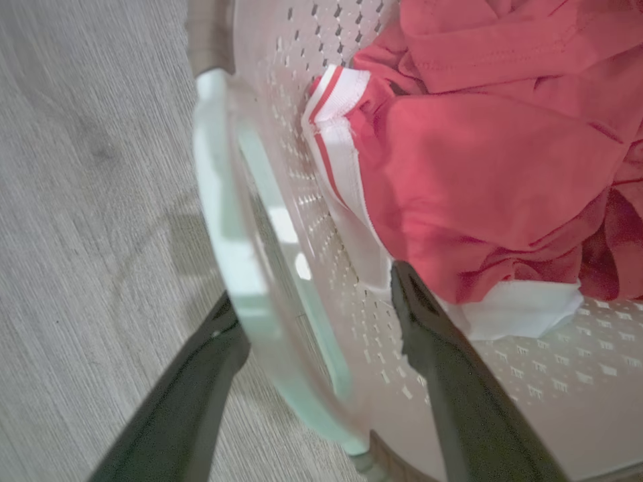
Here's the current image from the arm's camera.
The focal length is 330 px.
**Does this frame include the basket wall?**
yes

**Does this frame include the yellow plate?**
no

